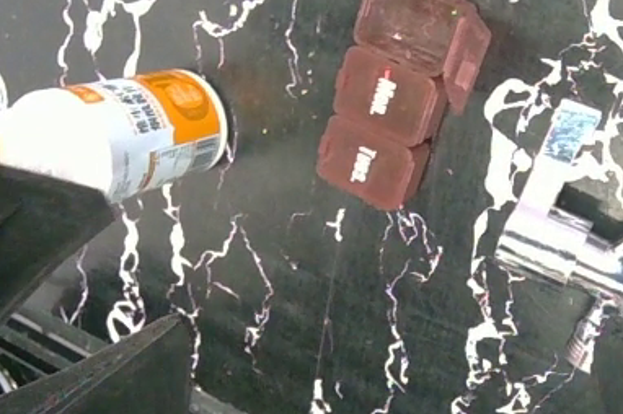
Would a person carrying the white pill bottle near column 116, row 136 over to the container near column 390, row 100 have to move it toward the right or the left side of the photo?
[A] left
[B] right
B

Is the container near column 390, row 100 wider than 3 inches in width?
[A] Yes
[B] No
B

